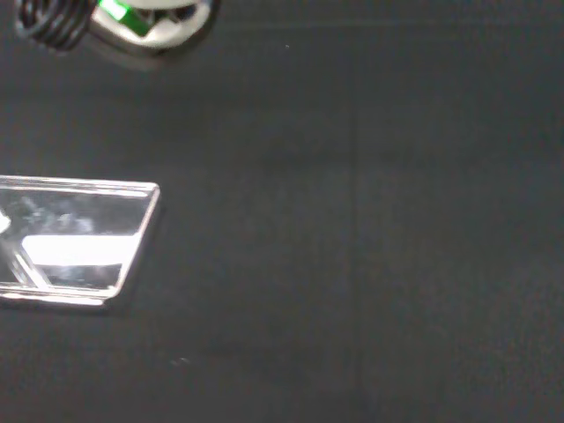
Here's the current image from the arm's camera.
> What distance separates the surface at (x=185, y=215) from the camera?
Depth: 15.0 in.
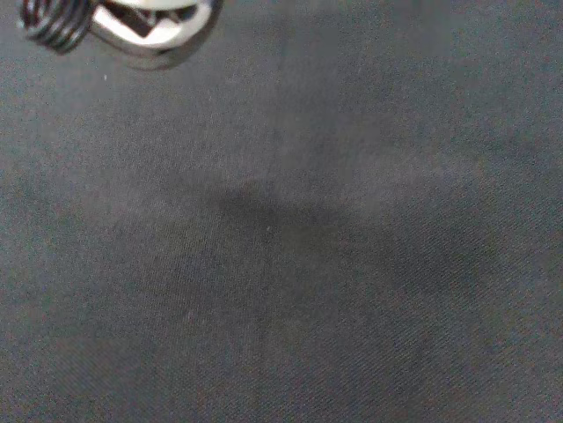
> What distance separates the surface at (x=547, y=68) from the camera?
Depth: 7.8 in.
